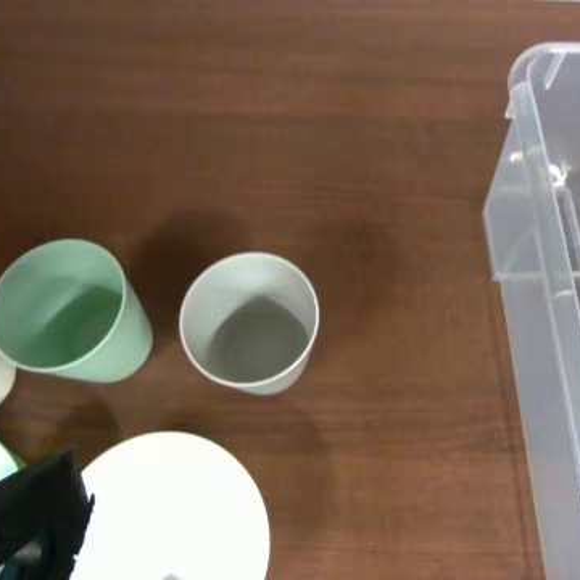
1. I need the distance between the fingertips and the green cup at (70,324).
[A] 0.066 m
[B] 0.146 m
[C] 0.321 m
[C]
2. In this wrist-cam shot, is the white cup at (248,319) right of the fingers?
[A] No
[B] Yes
[A]
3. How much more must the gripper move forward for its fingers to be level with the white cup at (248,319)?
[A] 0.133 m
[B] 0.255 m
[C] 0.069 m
[B]
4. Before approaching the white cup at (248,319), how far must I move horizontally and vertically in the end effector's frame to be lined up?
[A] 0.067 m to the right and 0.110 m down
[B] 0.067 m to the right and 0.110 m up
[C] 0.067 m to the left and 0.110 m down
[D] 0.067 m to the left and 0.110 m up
[C]
